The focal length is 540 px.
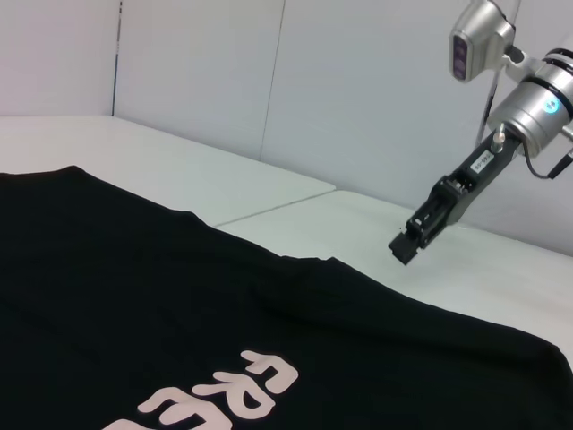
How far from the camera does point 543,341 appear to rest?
455 millimetres

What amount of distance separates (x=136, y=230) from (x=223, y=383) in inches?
10.45

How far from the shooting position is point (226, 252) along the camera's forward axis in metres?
0.557

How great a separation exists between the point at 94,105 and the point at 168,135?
0.170 m

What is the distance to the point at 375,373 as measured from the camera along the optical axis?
1.283 feet

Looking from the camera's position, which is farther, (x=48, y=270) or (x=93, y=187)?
(x=93, y=187)

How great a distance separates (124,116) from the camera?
1147 millimetres

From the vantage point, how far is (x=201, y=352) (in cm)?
37.9

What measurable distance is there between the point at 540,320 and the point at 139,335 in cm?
39.2

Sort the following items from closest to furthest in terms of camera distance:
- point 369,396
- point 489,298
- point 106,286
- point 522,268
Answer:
1. point 369,396
2. point 106,286
3. point 489,298
4. point 522,268

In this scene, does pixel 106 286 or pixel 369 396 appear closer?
pixel 369 396

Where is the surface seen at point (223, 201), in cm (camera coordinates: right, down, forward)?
(-7.7, -2.4, 73.6)

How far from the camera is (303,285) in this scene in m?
0.510

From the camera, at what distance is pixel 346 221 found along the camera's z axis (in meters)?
0.758

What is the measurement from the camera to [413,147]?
875 millimetres

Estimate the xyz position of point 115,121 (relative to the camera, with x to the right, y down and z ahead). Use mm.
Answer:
(-333, -196, 1104)

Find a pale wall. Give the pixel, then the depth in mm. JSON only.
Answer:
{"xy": [358, 89], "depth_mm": 899}

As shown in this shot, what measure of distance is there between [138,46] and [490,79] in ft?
2.201

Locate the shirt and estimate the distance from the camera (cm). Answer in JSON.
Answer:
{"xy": [135, 296], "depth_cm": 43.9}
